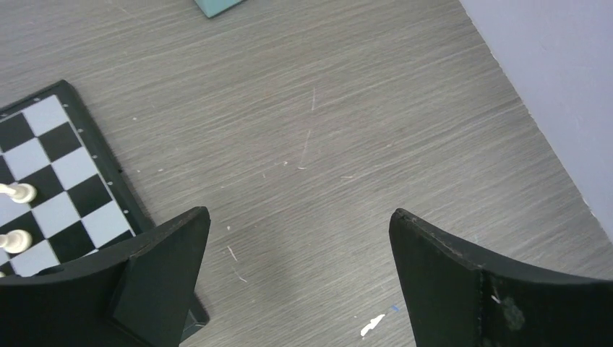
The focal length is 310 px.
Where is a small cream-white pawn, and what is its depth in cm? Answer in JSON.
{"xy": [16, 241], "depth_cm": 26.5}
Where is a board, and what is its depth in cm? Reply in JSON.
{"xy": [84, 215], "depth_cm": 28.2}
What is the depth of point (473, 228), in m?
0.33
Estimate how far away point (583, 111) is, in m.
0.33
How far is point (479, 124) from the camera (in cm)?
36.1
